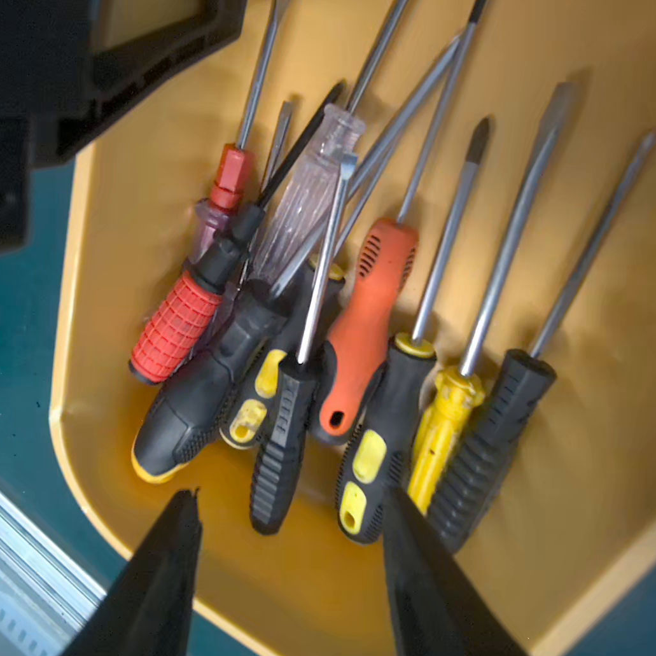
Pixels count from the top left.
If the picture loses rows of pixels from its bottom, does the black handle at (278, 460) outlast the red handle at (176, 325)?
[A] yes
[B] no

B

Using the usual image convention with the origin at the top-left corner, which has a smaller row index: the red handle at (176, 325) or the black handle at (278, 460)?
[A] the black handle
[B] the red handle

B

If the black handle at (278, 460) tows the red handle at (176, 325) behind it, which way is the pair heading in the image, left or right?
[A] right
[B] left

A

If the red handle at (176, 325) were nudged slightly rightward in the image, would it get farther sideways from the black handle at (278, 460)?
[A] no
[B] yes

A

